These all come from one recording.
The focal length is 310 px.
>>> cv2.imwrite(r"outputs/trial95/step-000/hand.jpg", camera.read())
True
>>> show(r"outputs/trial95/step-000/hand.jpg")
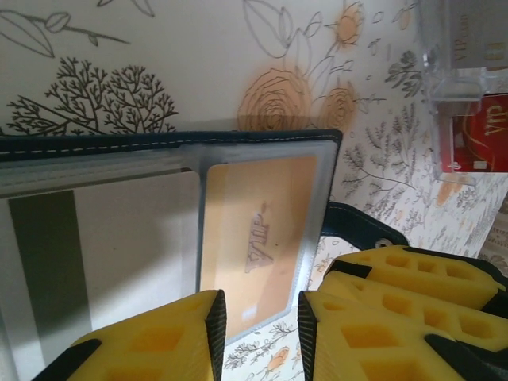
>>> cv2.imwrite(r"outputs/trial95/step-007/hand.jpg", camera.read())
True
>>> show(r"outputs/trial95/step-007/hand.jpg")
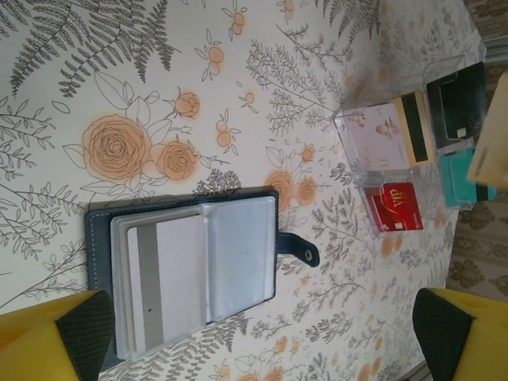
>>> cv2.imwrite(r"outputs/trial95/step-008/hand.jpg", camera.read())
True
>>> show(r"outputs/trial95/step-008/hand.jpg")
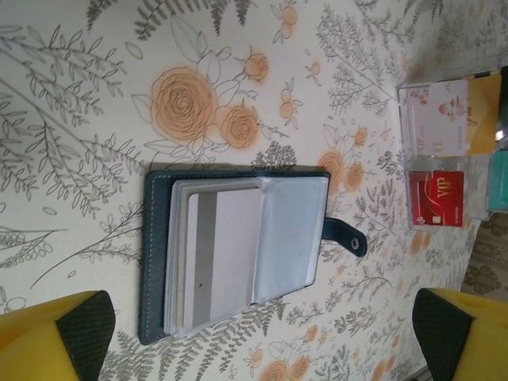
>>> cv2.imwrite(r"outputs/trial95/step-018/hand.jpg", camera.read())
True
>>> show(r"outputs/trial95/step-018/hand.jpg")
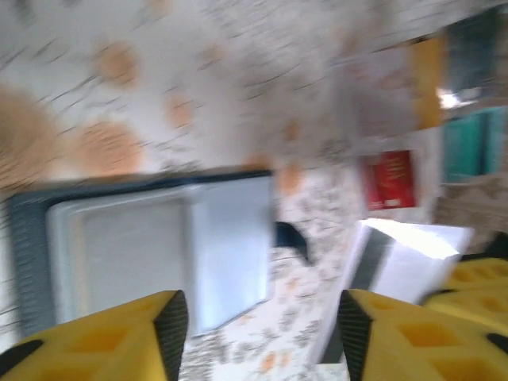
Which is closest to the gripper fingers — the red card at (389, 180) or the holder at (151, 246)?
the holder
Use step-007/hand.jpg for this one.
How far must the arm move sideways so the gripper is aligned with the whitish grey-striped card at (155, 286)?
6.9 cm left
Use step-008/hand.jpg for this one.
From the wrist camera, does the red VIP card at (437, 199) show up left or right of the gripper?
right
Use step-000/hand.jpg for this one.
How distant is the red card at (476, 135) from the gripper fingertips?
22.1 cm
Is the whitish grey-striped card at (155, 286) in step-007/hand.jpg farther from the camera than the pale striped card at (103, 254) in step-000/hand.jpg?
yes
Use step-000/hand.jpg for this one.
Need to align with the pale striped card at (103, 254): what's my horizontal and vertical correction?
4.6 cm left, then 1.7 cm up
